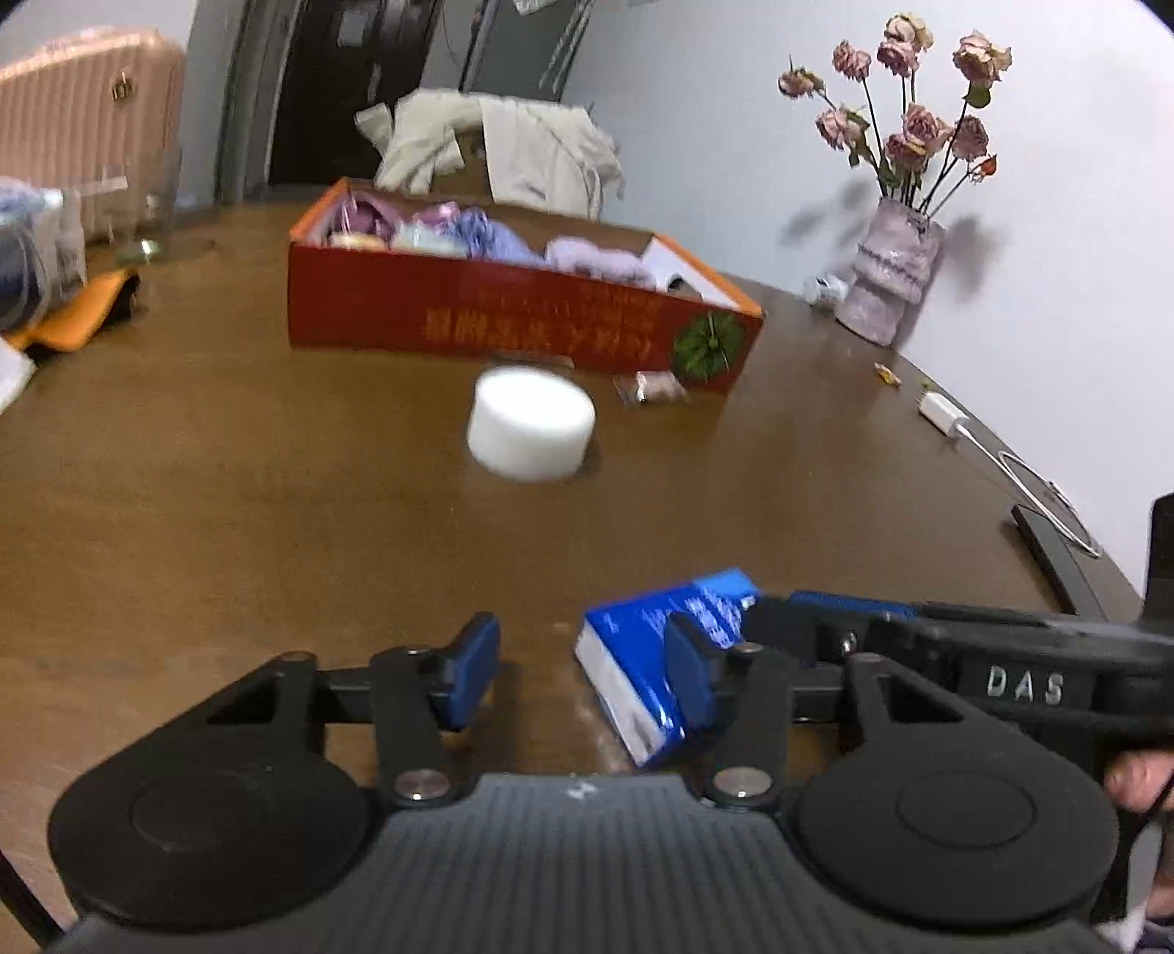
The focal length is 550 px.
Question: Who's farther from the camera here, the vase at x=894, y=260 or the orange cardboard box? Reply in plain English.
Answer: It's the vase.

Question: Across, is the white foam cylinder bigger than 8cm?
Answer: No.

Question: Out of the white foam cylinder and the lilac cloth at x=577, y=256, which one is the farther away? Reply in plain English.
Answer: It would be the lilac cloth.

